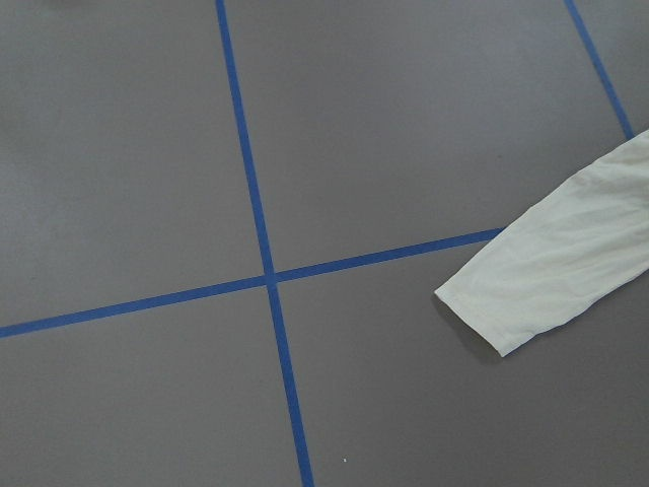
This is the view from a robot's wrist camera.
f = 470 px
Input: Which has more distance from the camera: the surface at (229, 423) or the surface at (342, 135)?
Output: the surface at (342, 135)
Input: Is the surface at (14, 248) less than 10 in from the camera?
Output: no
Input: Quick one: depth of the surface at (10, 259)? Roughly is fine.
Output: about 18 in
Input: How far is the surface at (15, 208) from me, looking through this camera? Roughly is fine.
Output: about 19 in
